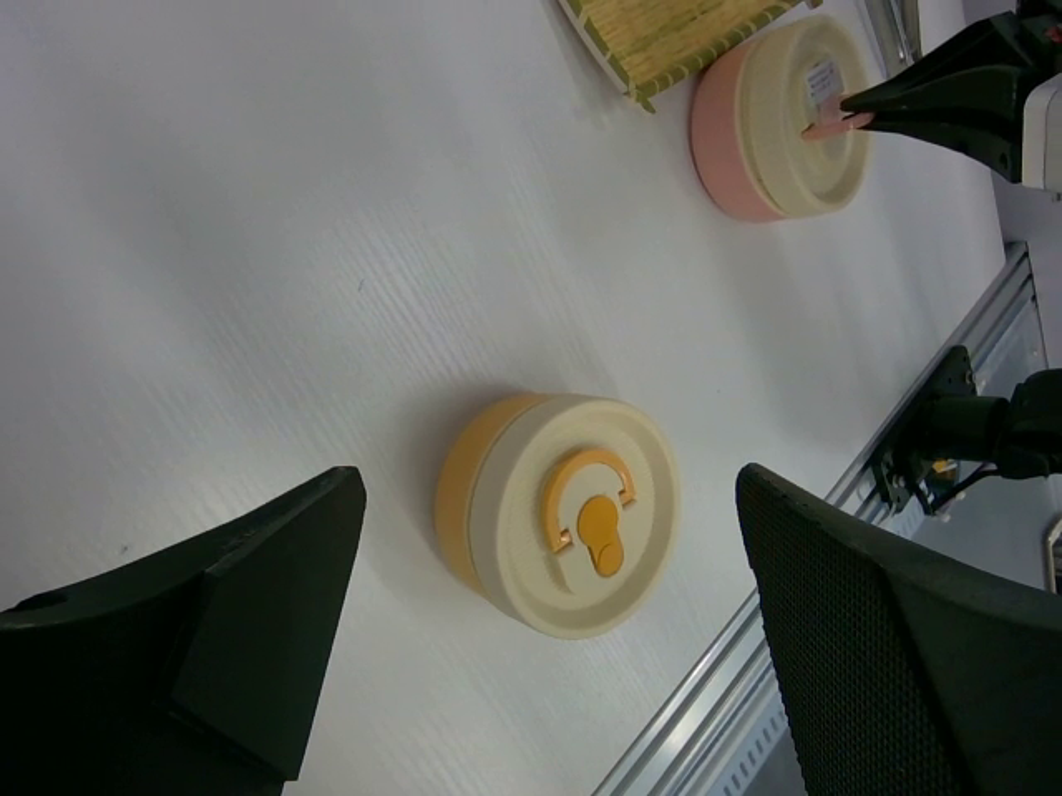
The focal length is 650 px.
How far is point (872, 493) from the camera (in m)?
0.587
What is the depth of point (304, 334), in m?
0.283
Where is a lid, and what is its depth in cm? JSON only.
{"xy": [573, 518], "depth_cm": 29.8}
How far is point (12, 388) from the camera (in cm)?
22.5
